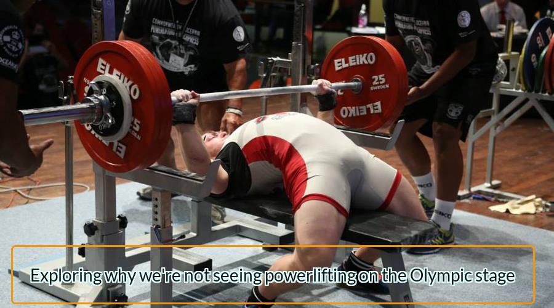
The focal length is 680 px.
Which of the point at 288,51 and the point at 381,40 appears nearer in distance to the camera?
the point at 381,40

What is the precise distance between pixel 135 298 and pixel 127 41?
118cm

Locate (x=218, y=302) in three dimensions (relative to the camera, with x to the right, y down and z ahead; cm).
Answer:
(-25, 63, 288)

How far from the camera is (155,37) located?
358cm

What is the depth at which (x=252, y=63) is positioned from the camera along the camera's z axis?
979cm

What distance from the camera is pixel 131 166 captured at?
2227 millimetres

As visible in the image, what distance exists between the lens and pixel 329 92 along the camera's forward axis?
2.99 meters

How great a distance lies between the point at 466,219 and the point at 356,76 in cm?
141

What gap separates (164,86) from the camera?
213 cm

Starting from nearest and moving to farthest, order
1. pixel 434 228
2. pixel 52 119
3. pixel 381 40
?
pixel 52 119 < pixel 434 228 < pixel 381 40

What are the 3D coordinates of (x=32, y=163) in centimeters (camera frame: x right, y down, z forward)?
(-73, 3, 203)

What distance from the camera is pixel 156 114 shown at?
2094mm

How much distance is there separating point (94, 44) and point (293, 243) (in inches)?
63.1

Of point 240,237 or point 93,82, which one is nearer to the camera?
point 93,82

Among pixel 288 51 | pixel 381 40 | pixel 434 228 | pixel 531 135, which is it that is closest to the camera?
pixel 434 228

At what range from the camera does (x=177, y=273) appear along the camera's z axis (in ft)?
10.2

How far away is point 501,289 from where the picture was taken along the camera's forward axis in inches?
120

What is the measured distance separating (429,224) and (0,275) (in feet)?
6.19

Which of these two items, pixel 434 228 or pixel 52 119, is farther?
pixel 434 228

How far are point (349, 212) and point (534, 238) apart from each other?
165cm

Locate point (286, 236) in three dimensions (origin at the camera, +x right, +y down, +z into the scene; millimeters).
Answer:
(48, 417, 3438)

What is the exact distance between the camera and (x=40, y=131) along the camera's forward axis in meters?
6.16

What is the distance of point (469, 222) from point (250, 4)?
655 cm
